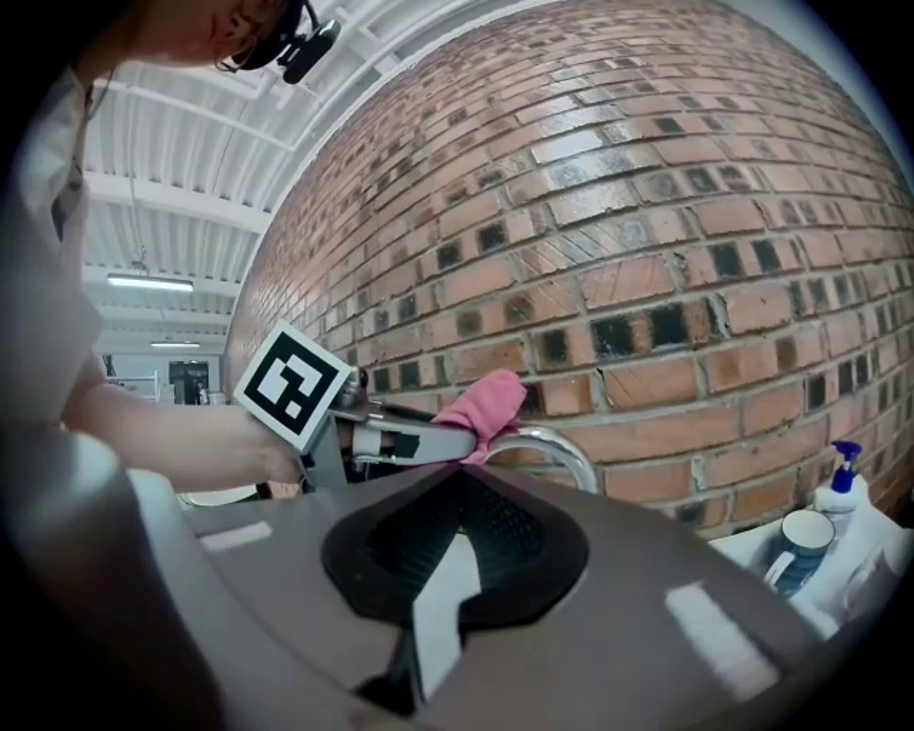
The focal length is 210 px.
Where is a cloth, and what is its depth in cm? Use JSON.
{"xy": [486, 401], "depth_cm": 19.0}
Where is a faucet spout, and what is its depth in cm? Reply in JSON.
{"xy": [560, 450], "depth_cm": 17.3}
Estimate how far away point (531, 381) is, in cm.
26.9
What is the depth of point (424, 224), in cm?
36.0
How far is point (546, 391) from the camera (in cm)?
25.9
